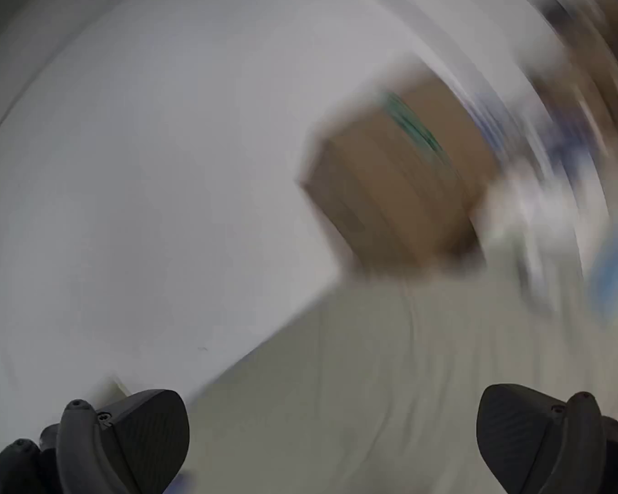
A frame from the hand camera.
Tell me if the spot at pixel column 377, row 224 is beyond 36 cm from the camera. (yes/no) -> Yes.
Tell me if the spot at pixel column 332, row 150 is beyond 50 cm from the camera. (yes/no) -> Yes.
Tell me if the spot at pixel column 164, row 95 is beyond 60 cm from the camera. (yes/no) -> Yes.
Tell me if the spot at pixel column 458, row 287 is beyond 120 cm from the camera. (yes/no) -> No.
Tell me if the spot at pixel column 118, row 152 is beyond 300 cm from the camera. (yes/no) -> No.
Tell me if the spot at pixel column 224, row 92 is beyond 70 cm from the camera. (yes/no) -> Yes.
